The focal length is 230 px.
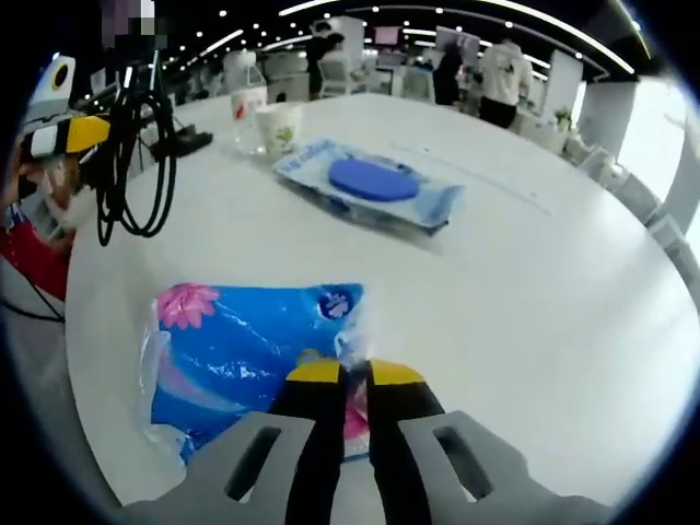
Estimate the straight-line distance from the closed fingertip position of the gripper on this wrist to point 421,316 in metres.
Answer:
0.041

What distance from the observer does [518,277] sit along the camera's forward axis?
0.168 m

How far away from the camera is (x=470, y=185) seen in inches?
10.72

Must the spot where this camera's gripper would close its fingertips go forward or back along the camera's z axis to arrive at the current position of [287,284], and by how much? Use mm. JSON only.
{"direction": "forward", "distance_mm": 32}

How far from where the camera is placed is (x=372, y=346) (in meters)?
0.132

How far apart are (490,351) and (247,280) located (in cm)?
17.9

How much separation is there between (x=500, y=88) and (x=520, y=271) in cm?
243.6

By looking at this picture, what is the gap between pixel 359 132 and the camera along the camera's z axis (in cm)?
39.8

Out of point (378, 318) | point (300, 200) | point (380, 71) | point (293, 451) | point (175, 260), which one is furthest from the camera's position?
point (380, 71)

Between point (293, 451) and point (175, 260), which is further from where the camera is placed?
point (175, 260)

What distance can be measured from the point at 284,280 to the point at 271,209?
95 millimetres

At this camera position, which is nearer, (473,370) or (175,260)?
(473,370)

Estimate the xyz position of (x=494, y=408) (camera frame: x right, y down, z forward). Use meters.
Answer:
(0.084, 0.091, 0.099)

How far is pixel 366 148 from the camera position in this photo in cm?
33.8

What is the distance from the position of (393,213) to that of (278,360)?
14.6cm

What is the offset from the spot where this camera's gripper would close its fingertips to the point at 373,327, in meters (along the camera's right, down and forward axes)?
(0.000, -0.012, 0.013)

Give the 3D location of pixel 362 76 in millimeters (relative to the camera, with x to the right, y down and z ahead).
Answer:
(94, -2280, 2248)

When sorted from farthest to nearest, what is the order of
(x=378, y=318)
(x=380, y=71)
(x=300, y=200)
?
(x=380, y=71) > (x=300, y=200) > (x=378, y=318)

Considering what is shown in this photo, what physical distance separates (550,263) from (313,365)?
9.64 inches

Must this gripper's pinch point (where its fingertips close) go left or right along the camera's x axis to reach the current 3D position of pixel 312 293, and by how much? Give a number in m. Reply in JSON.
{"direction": "left", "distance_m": 0.035}

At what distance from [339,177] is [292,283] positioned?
5.29 inches

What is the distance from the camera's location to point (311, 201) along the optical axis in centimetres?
23.0

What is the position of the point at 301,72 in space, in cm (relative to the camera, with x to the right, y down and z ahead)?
(-104.6, -361.3, 336.4)

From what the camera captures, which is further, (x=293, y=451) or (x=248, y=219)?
(x=248, y=219)

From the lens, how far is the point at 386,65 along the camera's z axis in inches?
95.04

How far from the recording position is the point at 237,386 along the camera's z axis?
0.090 metres

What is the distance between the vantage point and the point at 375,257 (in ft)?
0.591
